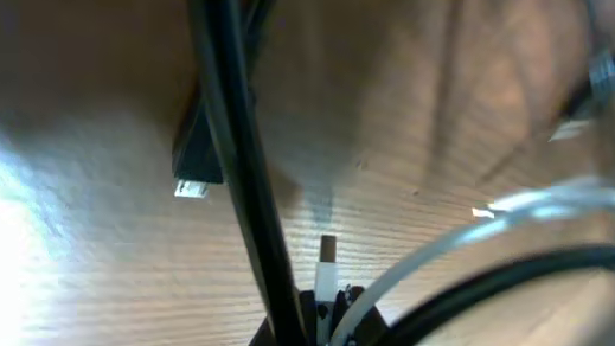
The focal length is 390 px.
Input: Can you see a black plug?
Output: Yes
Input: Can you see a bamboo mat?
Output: No
